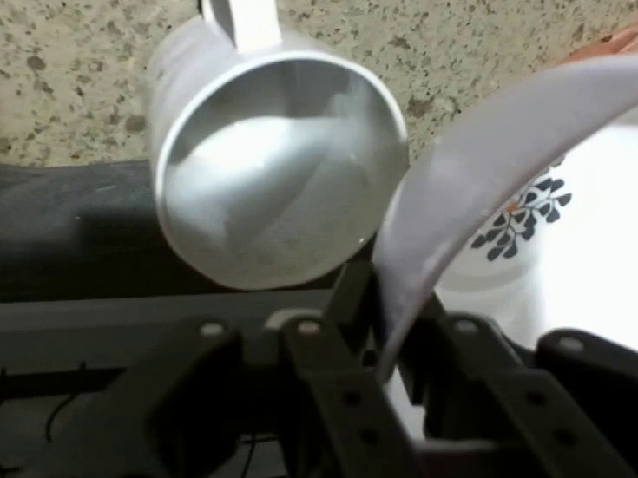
Give the depth of the spot at (416,109) relative to the camera.
A. 66.7 cm
B. 21.7 cm
C. 38.0 cm
D. 117.1 cm
Answer:
C
which one closer to camera, the spot at (87,321) or the spot at (565,258)?
A. the spot at (87,321)
B. the spot at (565,258)
Answer:
B
Say which is more distant from the camera: the spot at (7,418) or the spot at (168,199).
A. the spot at (7,418)
B. the spot at (168,199)
Answer:
A
How far is the spot at (431,306) from me, looking through this camera?
A. 14.2 cm
B. 6.9 cm
C. 3.4 cm
Answer:
A
is the spot at (36,56) further away than 10 cm from cam
A. No
B. Yes
Answer:
B
Please estimate how far the spot at (7,418) lies from the spot at (565,258).
A. 85.6 cm
B. 150.7 cm
C. 27.6 cm
D. 48.6 cm
Answer:
C
What distance is there between the spot at (87,321) and the spot at (36,56)?
A. 1.8 cm
B. 12.8 cm
C. 6.7 cm
D. 3.5 cm
Answer:
B
